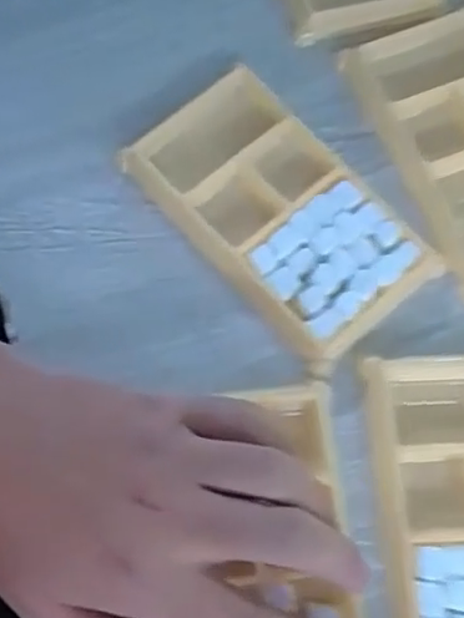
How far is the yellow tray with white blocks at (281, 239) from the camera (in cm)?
31.7
